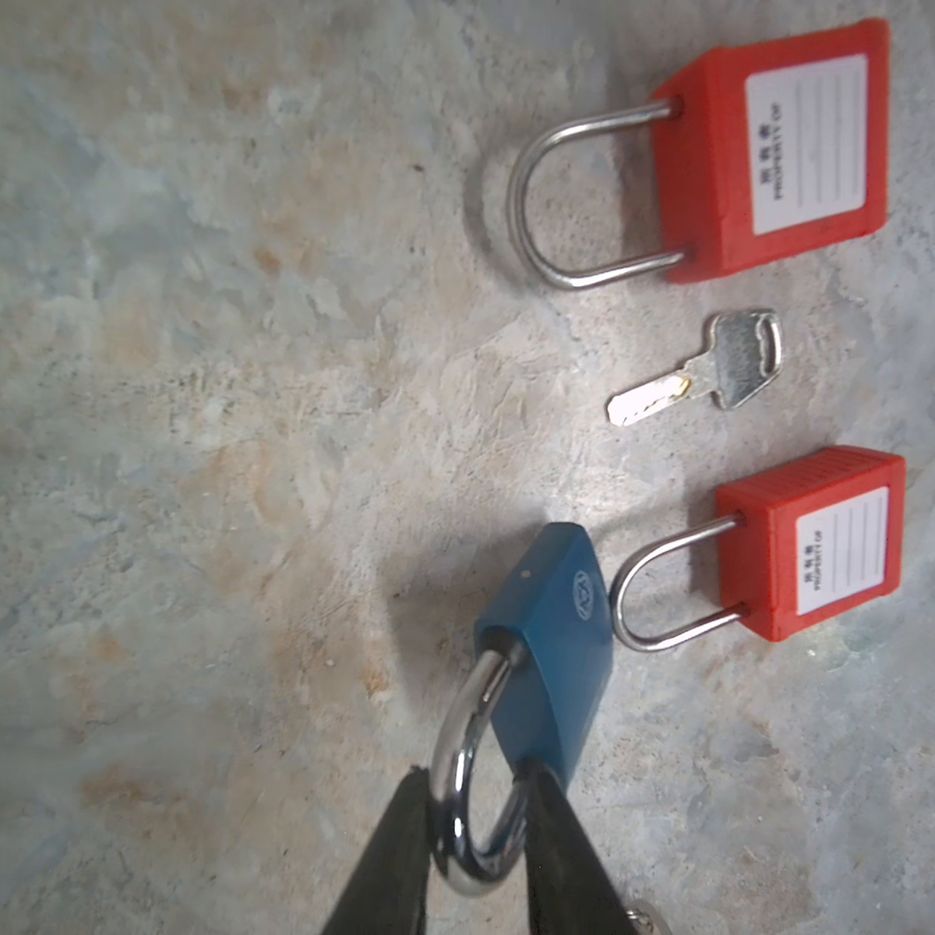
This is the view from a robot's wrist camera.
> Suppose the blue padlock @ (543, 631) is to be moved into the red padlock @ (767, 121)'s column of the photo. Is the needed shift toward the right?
yes
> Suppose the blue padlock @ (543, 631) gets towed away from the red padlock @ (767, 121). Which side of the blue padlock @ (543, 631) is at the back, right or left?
right
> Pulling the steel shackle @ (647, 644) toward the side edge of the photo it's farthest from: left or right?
left
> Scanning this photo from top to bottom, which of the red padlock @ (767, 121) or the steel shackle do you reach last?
the steel shackle
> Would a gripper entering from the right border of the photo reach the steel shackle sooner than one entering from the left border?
yes
